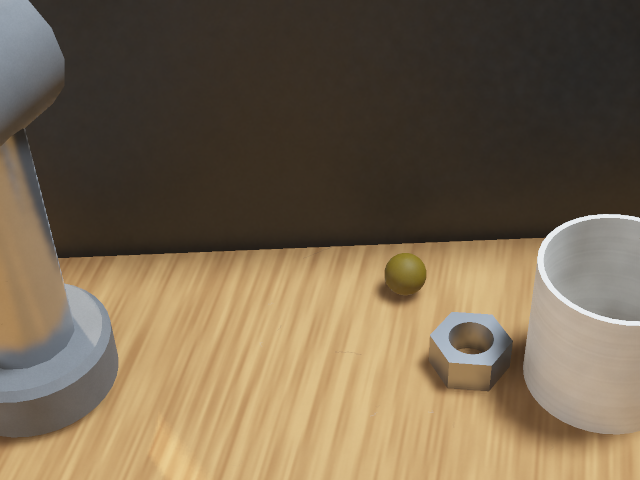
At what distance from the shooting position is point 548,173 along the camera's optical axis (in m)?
0.633

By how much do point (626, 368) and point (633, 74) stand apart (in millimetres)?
174

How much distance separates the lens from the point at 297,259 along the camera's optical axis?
65.7 cm

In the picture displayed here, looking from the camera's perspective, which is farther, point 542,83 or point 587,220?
point 542,83

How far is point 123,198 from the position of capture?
63.6 centimetres

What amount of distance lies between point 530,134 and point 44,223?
0.279 metres

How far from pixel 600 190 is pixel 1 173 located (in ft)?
1.161

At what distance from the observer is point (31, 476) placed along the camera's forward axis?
536 mm

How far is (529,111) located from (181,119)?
19.7 cm

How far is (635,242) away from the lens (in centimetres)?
56.1

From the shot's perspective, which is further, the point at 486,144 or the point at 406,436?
the point at 486,144

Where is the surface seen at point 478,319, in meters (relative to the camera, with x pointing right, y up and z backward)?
(0.087, -0.044, -0.583)

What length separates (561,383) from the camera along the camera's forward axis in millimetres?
538

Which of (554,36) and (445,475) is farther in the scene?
(554,36)

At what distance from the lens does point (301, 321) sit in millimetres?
615

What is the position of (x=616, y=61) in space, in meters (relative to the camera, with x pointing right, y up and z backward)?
(0.163, 0.098, -0.584)

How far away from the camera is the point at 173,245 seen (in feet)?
2.168
